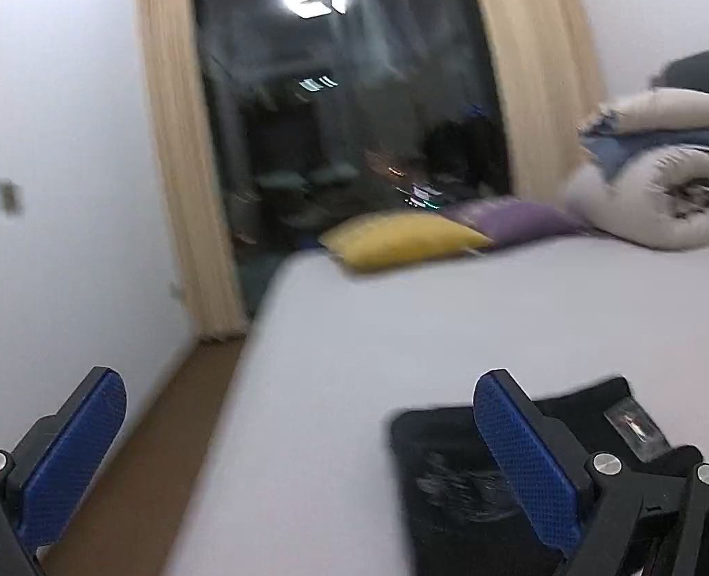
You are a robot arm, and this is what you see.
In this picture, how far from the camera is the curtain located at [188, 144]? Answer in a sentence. The curtain located at [188, 144] has a depth from the camera of 91.7 inches.
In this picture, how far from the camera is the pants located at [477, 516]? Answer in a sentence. The pants located at [477, 516] has a depth from the camera of 12.1 inches.
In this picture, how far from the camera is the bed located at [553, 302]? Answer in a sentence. The bed located at [553, 302] has a depth from the camera of 32.0 inches.
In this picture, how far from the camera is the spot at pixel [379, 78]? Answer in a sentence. The spot at pixel [379, 78] has a depth from the camera of 113.2 inches.
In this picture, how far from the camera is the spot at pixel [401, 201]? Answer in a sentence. The spot at pixel [401, 201] has a depth from the camera of 121.7 inches.
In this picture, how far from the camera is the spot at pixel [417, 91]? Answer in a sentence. The spot at pixel [417, 91] has a depth from the camera of 114.1 inches.
